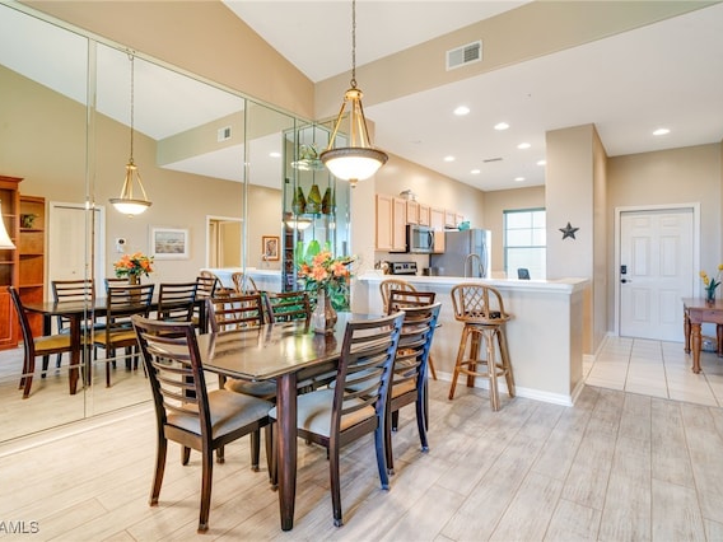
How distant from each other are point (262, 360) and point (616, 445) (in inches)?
96.1

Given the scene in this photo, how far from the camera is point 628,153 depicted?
6.16m

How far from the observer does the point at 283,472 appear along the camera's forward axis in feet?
5.94

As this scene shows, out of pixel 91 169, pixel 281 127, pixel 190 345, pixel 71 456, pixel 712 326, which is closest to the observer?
pixel 190 345

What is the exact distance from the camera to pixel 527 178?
784 centimetres

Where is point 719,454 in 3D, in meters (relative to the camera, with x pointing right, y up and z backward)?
(2.29, -1.18, -2.54)

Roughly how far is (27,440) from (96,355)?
656 mm

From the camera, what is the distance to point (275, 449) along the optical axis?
2.21 meters

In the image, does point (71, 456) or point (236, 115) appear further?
point (236, 115)

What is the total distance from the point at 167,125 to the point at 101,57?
663mm

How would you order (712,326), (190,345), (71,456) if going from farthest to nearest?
(712,326) → (71,456) → (190,345)

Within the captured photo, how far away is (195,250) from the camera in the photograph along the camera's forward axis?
12.4 ft

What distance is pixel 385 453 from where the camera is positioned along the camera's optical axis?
217cm

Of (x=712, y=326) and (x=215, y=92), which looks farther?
(x=712, y=326)

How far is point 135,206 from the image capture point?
3.23 meters

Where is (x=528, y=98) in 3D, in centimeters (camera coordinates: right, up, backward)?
(171, 176, -404)

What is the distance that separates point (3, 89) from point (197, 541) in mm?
2970

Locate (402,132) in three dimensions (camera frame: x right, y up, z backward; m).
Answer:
(0.54, 1.80, -5.15)

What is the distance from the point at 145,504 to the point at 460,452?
1.83 meters

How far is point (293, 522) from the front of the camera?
73.3 inches

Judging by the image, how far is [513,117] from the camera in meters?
4.57

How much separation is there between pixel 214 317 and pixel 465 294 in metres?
2.20

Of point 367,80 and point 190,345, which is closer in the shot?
point 190,345
